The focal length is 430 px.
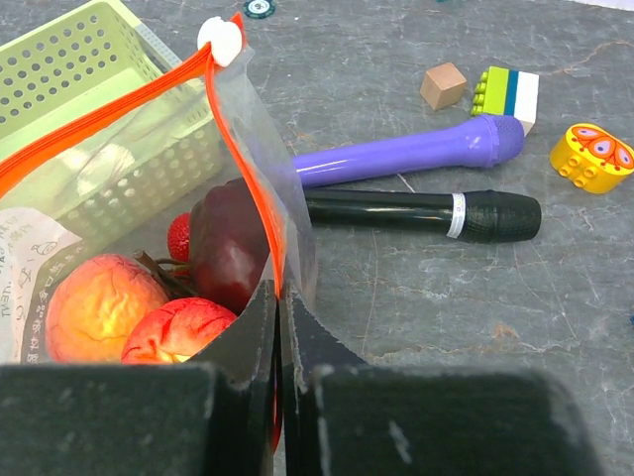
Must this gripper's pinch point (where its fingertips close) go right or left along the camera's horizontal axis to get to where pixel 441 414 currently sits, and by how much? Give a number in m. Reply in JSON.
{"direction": "right", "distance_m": 0.023}

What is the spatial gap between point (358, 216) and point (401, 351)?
0.379 ft

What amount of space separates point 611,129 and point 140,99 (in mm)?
471

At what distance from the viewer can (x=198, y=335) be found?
17.9cm

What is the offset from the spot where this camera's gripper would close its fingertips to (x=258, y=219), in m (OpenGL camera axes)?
(-0.017, 0.027, -0.071)

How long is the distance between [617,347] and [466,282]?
122mm

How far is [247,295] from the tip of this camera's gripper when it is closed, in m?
0.07

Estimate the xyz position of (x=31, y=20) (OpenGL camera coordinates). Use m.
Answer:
(-0.366, 0.279, -0.518)

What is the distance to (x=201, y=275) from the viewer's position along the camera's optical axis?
0.735 ft

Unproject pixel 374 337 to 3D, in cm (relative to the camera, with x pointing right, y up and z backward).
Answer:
(4.6, -8.0, -35.0)

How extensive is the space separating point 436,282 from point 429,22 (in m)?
0.33

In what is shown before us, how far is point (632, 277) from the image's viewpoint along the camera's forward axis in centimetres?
38.0

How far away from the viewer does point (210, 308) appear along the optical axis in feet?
0.63

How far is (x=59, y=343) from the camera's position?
201 millimetres

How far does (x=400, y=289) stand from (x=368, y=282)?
0.091 ft

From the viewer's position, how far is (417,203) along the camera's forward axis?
367 mm

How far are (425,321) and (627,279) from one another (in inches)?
6.97

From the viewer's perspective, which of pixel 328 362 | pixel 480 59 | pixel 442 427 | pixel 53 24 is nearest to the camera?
pixel 442 427

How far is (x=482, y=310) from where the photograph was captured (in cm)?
36.3

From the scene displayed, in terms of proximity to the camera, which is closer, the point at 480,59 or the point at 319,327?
the point at 319,327

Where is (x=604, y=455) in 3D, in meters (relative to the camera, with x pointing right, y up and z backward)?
(0.204, -0.154, -0.318)

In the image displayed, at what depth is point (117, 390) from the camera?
32 millimetres

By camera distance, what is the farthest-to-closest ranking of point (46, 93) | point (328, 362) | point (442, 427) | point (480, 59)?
point (480, 59) → point (46, 93) → point (328, 362) → point (442, 427)

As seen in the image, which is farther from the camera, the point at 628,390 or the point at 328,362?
the point at 628,390

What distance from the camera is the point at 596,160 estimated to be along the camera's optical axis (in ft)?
1.29

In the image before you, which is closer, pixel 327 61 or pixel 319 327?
pixel 319 327

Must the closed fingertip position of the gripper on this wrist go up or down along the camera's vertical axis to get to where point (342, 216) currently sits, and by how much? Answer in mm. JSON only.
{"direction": "up", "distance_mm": 36}
